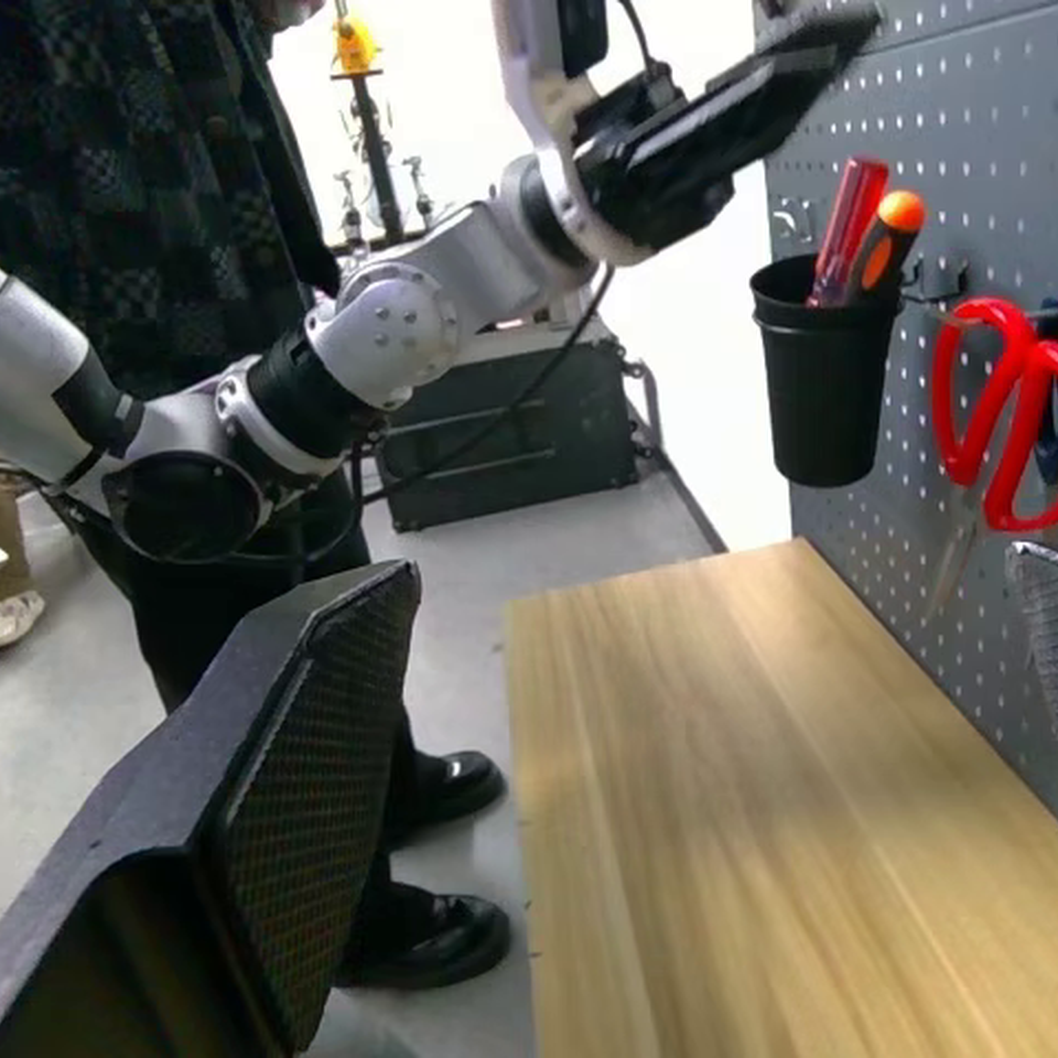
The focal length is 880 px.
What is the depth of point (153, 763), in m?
0.064
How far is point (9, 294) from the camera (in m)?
0.354
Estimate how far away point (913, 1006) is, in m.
0.374
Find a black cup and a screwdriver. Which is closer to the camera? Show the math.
Black cup: pixel (823, 353), depth ≈ 45.7 cm
Screwdriver: pixel (893, 232), depth ≈ 40.7 cm
Comparison: 40.7 < 45.7
Answer: screwdriver
